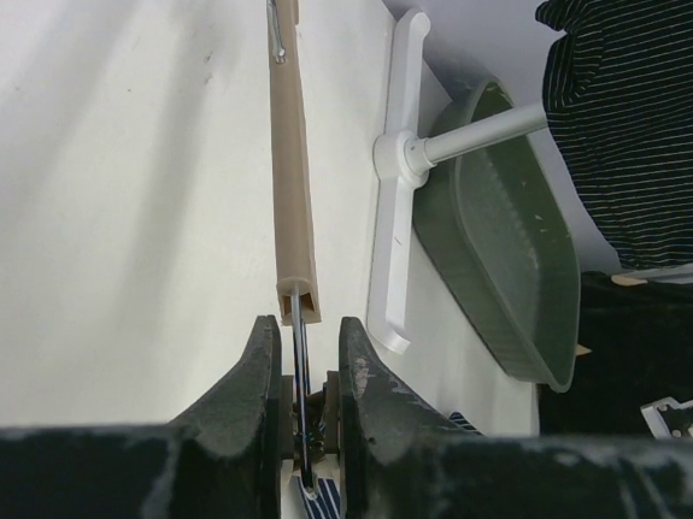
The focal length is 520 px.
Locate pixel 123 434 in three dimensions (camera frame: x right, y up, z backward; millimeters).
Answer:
(-15, -12, -34)

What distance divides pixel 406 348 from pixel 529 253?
36.2cm

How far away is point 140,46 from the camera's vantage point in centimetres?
30.5

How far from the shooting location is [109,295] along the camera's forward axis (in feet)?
0.870

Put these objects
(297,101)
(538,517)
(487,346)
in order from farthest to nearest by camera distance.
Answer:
(487,346)
(297,101)
(538,517)

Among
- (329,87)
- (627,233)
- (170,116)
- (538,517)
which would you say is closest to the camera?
(538,517)

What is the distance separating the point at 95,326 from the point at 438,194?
1.080 feet

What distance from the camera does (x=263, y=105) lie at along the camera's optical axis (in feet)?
1.250

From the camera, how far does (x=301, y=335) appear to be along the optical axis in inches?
5.47

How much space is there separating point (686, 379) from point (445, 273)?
0.342 m

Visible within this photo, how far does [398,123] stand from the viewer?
50.5 centimetres

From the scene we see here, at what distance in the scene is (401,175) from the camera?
0.480 metres

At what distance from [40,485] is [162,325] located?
0.885ft

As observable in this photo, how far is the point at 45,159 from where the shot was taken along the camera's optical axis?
250mm

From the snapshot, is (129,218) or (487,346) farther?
(487,346)

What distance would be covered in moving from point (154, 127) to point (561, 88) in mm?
268

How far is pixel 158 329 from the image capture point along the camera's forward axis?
284mm

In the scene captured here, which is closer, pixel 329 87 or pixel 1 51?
pixel 1 51

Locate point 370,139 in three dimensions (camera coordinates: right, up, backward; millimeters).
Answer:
(22, 113, -491)

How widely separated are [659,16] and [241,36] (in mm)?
270

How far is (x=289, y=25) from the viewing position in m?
0.197

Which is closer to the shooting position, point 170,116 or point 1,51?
point 1,51

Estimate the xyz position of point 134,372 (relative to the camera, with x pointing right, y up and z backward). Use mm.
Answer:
(-112, -60, -269)
